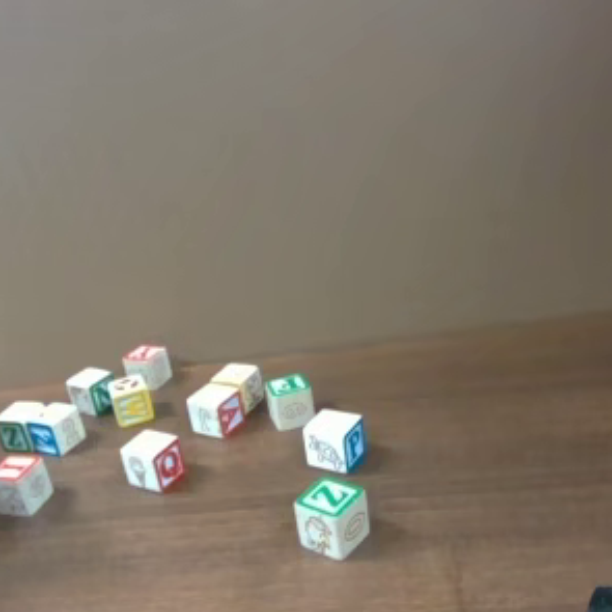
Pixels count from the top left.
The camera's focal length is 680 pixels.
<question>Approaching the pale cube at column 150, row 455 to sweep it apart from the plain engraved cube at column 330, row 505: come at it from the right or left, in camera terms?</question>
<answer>Right.</answer>
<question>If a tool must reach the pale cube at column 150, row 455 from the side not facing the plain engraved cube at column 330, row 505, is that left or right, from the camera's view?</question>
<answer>Left.</answer>
